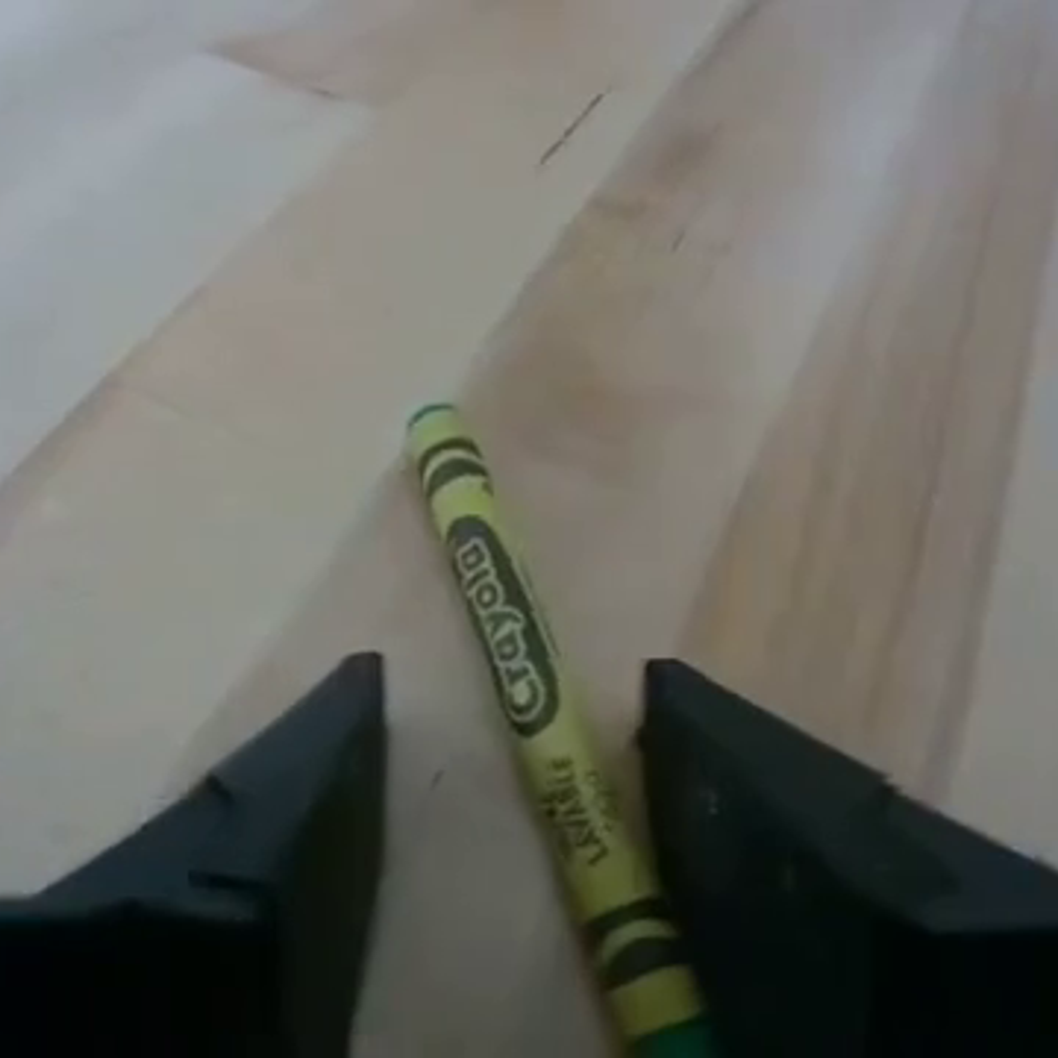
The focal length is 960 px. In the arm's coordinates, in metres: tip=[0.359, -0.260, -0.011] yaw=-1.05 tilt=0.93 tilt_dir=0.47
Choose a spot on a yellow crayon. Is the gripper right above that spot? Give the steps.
Yellow crayon: at (542, 721)
Going straight down, the gripper lands at: (519, 703)
Offset right in the image ≈ 0.001 m
Offset up in the image ≈ -0.005 m
Image right, in the arm's axes = (cos(yaw), sin(yaw)) = (cos(-1.05), sin(-1.05)) = (0.498, -0.867)
Image up, in the arm's axes = (-sin(yaw), cos(yaw)) = (0.867, 0.498)
Move = offset right · image right + offset up · image up = 0.001 · (0.498, -0.867) + (-0.005) · (0.867, 0.498) = (-0.004, -0.003) m
Target = tip + move = (0.359, -0.260) + (-0.004, -0.003) = (0.355, -0.263) m
Length of the move = √((-0.004)² + (-0.003)²) = 0.005 m
Lined up (within 0.02 m)? 0.005 < 0.02, so yes
